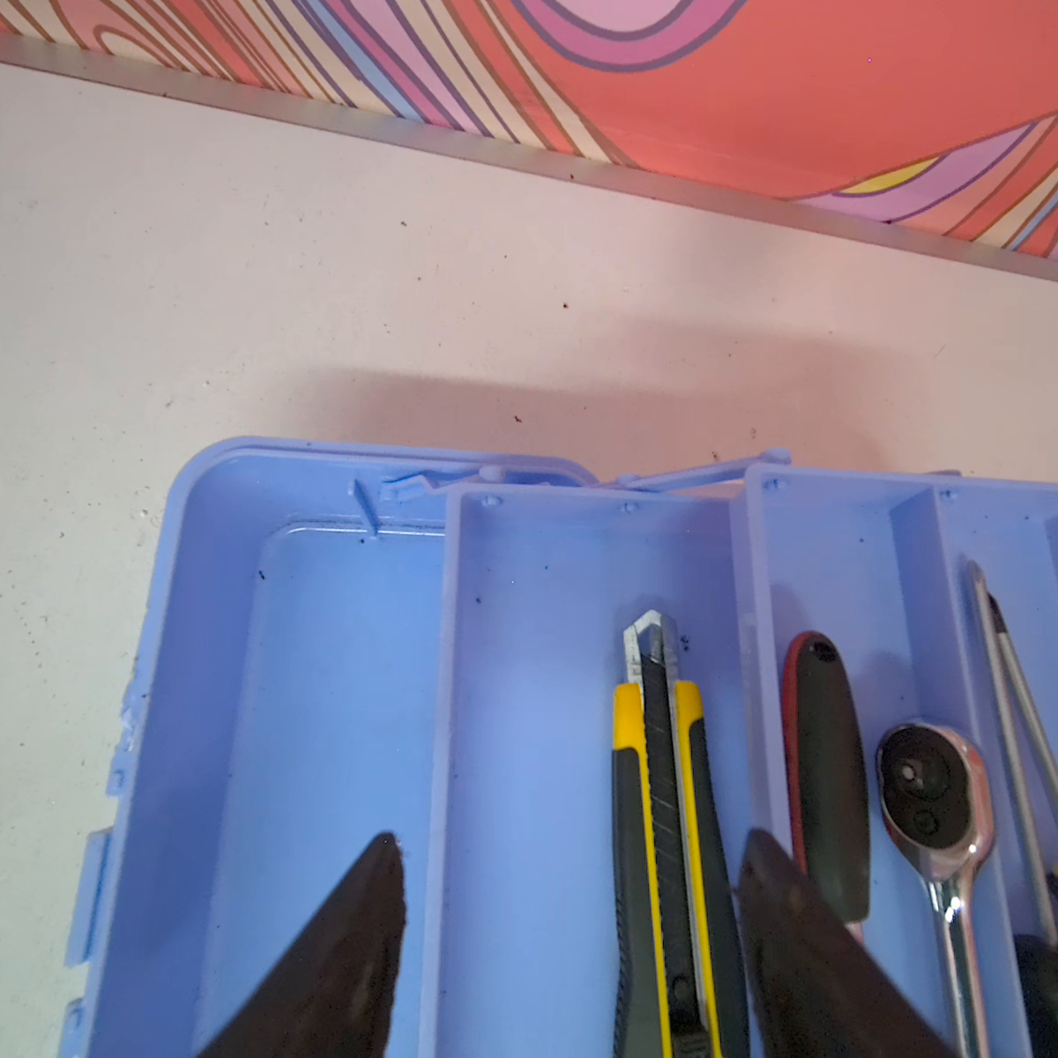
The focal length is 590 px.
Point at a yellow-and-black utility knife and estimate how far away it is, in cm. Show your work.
Location: (680, 949)
Edges: (614, 835), (720, 834)
Size in pixels = √((720 − 614)² + (835 − 834)²) = 106 px
True size ≈ 3.2 cm
Distance from the camera = focal length × true size ÷ size in pixels = 590 × 3.2 ÷ 106 = 17.8 cm
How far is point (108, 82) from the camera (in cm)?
33.8
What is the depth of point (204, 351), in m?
0.293
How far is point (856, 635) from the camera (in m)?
0.182
